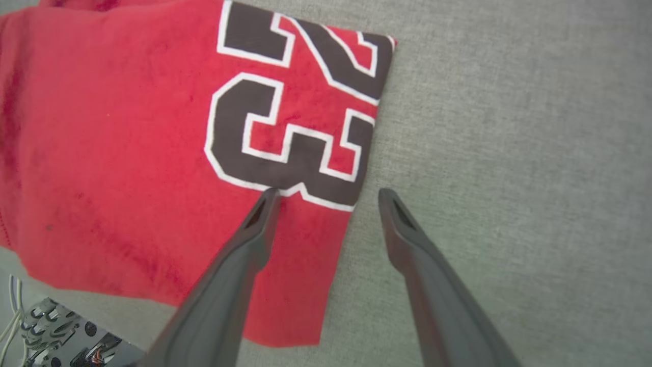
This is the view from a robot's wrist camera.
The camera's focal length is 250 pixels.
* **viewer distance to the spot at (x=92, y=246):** 5.2 inches
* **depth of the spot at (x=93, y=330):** 15.3 inches
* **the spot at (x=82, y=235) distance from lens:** 5.2 inches
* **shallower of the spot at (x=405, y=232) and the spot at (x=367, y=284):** The spot at (x=405, y=232)
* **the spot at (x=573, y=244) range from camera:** 4.5 inches
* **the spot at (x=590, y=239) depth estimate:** 4.5 inches
